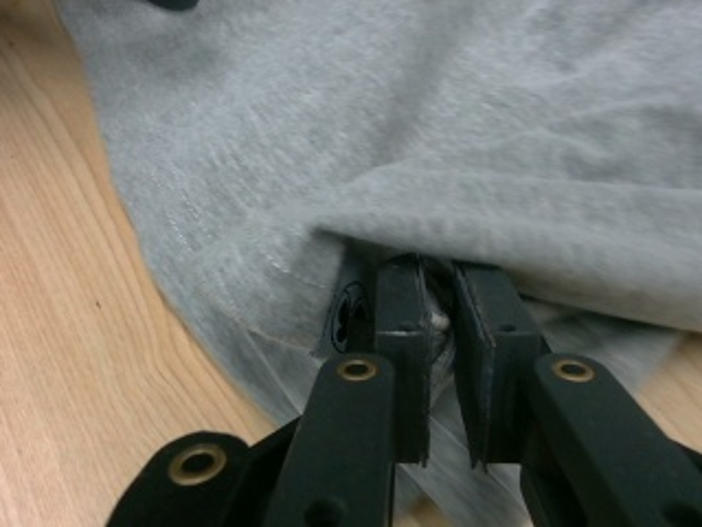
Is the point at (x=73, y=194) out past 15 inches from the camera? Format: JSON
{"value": false}
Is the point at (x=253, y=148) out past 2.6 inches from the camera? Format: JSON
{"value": true}
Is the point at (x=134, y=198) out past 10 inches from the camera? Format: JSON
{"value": false}
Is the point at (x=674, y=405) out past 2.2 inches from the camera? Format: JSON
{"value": true}
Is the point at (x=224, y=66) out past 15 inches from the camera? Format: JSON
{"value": false}
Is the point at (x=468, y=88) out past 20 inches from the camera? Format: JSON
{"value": false}
